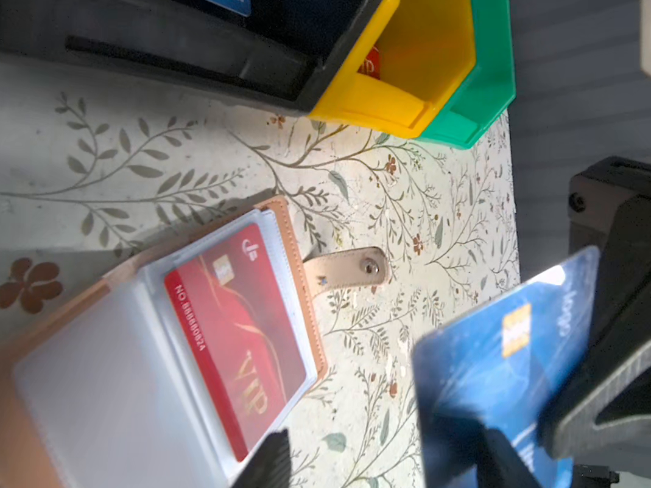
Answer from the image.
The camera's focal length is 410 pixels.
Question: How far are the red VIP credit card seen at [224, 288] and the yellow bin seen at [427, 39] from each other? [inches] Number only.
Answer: 7.7

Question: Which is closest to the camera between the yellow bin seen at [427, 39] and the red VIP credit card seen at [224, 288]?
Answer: red VIP credit card

